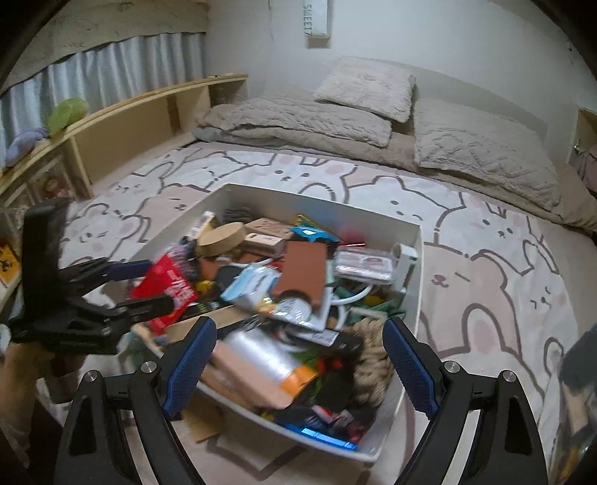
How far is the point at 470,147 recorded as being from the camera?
1.832ft

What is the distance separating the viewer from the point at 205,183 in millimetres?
611

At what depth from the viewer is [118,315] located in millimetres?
124

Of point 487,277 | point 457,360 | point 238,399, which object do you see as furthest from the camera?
point 487,277

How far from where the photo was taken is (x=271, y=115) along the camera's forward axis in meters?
0.756

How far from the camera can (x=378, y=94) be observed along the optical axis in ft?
2.278

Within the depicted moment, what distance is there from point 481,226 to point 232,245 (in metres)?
0.566

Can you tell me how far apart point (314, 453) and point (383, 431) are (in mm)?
115

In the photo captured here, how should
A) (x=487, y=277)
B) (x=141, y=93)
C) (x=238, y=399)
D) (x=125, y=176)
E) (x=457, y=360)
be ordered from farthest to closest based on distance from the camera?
1. (x=141, y=93)
2. (x=125, y=176)
3. (x=487, y=277)
4. (x=457, y=360)
5. (x=238, y=399)

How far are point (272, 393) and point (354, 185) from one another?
535 millimetres

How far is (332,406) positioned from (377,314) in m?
0.097

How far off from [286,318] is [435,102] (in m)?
1.062

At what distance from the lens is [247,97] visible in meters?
1.118

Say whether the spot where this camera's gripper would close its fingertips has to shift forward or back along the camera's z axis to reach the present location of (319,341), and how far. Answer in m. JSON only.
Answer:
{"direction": "forward", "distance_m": 0.049}

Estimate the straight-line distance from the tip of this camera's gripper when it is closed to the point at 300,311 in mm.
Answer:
69

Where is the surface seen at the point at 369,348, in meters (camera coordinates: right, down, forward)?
(0.055, 0.073, 0.167)

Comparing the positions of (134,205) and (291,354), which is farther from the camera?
(134,205)

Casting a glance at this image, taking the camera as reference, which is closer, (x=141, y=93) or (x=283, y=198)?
(x=283, y=198)

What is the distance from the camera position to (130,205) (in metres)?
0.528

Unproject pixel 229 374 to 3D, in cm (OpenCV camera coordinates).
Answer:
(-5.8, 9.5, 16.3)

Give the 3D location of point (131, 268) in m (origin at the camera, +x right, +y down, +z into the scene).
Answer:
(-0.186, 0.014, 0.204)

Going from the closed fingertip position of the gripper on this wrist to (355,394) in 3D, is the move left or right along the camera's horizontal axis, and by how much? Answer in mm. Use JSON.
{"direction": "right", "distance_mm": 40}

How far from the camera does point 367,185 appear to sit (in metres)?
0.573

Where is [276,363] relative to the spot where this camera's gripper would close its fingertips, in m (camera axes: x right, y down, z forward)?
(-0.020, 0.049, 0.041)

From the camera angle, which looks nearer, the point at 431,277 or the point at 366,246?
the point at 366,246

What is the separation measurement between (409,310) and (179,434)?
28.4 cm

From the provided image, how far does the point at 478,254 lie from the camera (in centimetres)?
37.4
